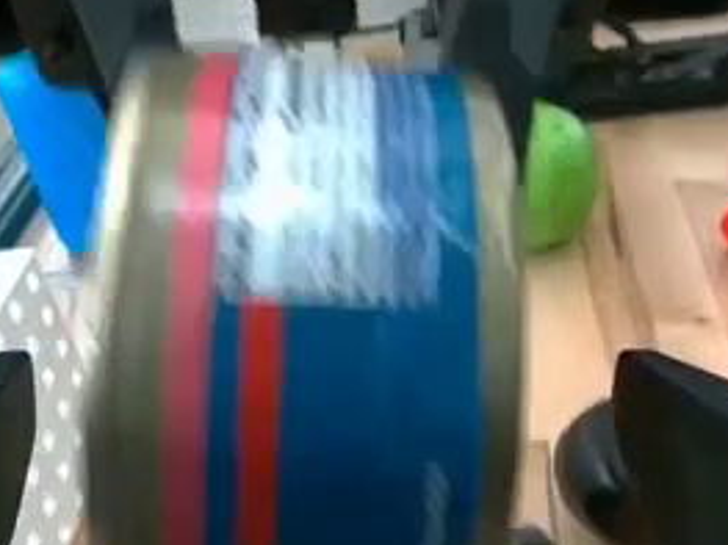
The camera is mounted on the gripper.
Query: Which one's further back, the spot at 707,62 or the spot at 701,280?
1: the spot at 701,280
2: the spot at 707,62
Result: 2: the spot at 707,62
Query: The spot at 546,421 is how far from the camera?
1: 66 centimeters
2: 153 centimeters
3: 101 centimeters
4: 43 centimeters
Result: 4: 43 centimeters
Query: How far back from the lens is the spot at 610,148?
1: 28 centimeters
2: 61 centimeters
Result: 2: 61 centimeters
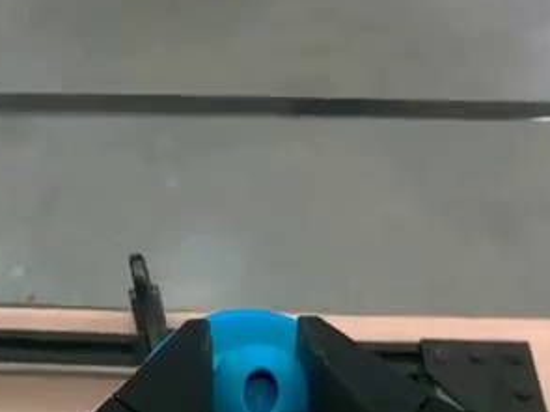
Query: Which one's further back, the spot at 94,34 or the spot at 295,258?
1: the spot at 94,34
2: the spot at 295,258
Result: 1: the spot at 94,34
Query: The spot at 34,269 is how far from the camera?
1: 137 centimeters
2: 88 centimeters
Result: 1: 137 centimeters
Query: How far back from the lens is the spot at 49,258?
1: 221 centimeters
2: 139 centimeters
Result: 2: 139 centimeters
